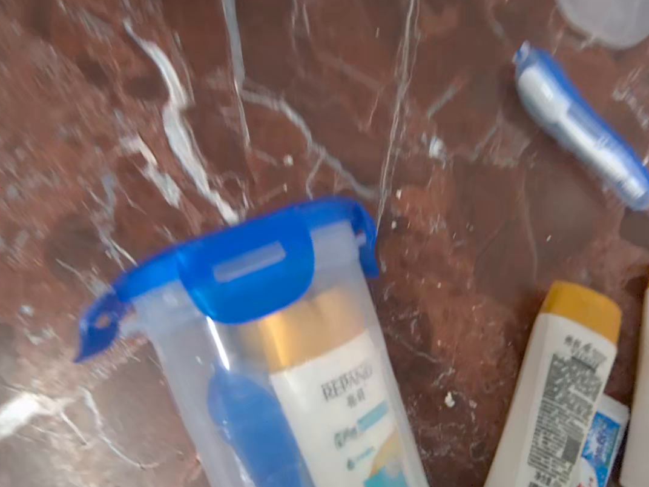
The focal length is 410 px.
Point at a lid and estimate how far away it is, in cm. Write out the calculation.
Pixel: (244, 271)
Edge pixels: (206, 235), (236, 323)
Span in the image = sqrt((236 - 206)^2 + (323 - 235)^2) = 93 px
Physical span ≈ 2.3 cm
Depth = focal length * physical span / span in the image = 410 * 2.3 / 93 = 10.1 cm
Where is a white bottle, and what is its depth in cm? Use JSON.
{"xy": [571, 351], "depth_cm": 19.4}
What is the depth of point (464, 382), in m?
0.209
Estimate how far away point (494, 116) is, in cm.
22.7
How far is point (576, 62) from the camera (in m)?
0.241
